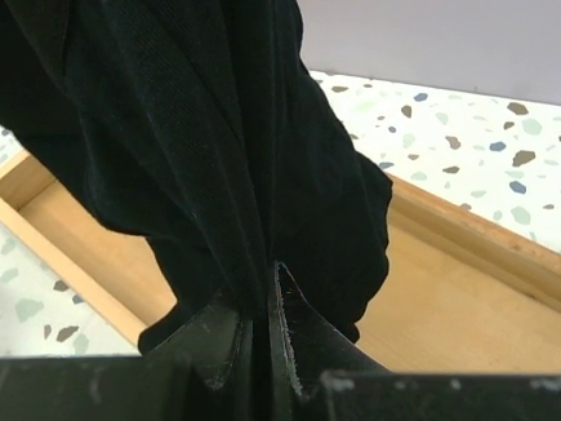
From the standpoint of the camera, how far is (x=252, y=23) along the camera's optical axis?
98 mm

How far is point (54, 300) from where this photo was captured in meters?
0.461

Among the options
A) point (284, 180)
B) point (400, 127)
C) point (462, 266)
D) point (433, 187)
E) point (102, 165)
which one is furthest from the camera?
point (400, 127)

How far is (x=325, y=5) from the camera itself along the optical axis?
0.531 meters

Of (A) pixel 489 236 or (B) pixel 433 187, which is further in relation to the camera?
(B) pixel 433 187

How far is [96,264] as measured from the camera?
1.552ft

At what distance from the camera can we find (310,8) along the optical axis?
54.0 cm

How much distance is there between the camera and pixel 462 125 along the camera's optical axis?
0.518m

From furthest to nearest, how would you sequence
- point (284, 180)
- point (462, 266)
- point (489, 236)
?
point (462, 266) → point (489, 236) → point (284, 180)

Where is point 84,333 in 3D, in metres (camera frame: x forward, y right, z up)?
(0.437, -0.172, -0.108)

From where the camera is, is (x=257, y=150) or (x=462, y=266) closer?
(x=257, y=150)

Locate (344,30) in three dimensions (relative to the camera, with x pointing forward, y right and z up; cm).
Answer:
(54.6, 6.9, 19.3)

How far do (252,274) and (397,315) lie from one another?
0.323 m

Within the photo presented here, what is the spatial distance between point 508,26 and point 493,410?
1.701 ft

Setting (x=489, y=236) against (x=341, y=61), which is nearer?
(x=489, y=236)

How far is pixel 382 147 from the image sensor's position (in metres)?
0.515

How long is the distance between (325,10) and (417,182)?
208 millimetres

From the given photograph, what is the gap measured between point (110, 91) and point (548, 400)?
98mm

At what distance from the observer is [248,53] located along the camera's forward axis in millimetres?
99

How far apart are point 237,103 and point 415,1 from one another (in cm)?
45.2

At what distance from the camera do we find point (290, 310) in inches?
4.03

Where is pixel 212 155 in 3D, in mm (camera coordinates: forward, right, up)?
(91, -12, 10)

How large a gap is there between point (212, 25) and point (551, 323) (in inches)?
15.02
